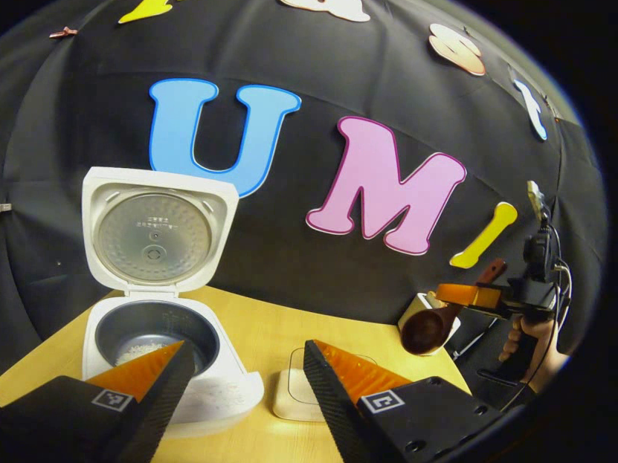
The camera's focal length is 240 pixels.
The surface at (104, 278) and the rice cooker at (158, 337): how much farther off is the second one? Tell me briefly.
Roughly 7.6cm.

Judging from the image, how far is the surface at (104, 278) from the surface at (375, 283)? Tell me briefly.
Around 68.0cm, point to point.

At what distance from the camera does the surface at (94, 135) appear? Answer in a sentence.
Its depth is about 38.5cm.

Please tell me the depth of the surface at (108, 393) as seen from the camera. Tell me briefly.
4.5cm from the camera.

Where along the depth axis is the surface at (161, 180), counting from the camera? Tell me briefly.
Roughly 27.8cm from the viewpoint.

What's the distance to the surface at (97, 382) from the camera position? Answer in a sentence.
I'd say 5.3cm.

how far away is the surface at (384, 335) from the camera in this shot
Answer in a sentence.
That's 73.6cm.

